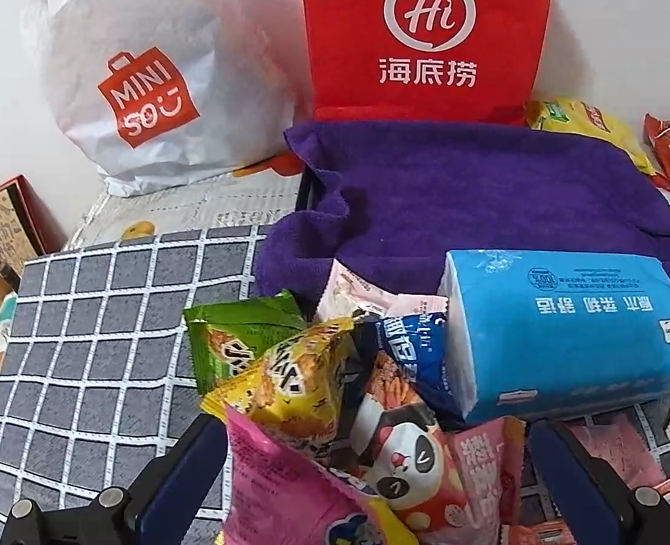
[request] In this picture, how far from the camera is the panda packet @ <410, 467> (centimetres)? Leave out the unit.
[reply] 13.3
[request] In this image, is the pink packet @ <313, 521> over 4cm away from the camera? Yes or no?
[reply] Yes
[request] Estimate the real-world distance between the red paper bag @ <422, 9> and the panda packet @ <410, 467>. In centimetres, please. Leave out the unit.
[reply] 35.1
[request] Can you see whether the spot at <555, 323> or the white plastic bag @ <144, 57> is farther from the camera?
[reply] white plastic bag @ <144, 57>
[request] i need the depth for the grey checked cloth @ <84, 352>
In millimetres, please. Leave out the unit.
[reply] 231
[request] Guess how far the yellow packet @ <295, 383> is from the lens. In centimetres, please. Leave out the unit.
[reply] 12.9
